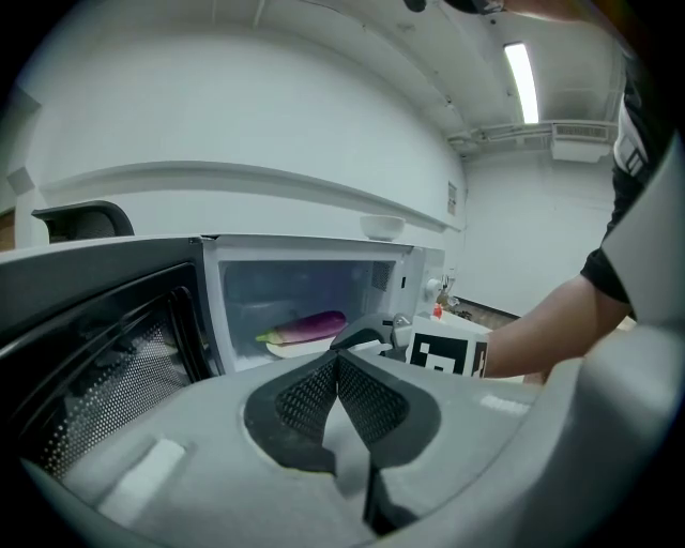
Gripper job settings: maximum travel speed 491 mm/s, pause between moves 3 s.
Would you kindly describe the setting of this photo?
It is an indoor room with plain white walls and a bright ceiling light.
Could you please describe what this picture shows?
A gripper faces an open microwave with a purple toy-like or real eggplant inside, while a person's arm is visible on the right and a white bowl sits on top.
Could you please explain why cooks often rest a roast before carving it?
Resting lets the juices settle back through the meat, so less is lost when it is cut.
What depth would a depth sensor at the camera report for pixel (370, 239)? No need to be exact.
13 in
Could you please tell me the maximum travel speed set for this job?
491 mm/s
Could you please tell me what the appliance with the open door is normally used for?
It is a microwave oven, normally used for heating or cooking food.
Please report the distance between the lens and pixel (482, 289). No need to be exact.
101 in
